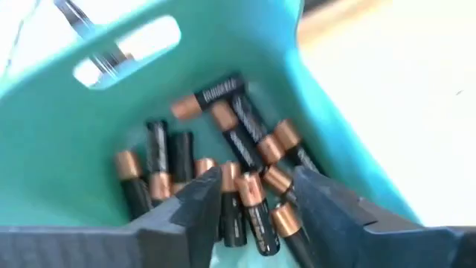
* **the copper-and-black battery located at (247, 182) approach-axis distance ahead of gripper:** 1.0 in
